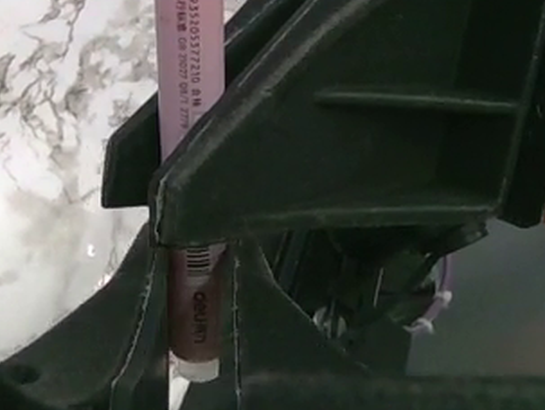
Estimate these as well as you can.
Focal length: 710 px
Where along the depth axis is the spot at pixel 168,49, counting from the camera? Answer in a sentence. The z-distance from the camera to the spot at pixel 168,49 is 0.109 metres.
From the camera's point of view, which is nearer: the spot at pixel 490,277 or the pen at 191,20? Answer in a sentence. Measured from the camera, the closer of the spot at pixel 490,277 and the pen at 191,20 is the pen at 191,20.
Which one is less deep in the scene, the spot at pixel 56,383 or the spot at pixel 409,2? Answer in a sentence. In this photo, of the spot at pixel 56,383 and the spot at pixel 409,2, the one closer to the camera is the spot at pixel 56,383.
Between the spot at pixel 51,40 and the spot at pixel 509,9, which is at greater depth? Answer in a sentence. Of the spot at pixel 51,40 and the spot at pixel 509,9, the more remote from the camera is the spot at pixel 51,40.
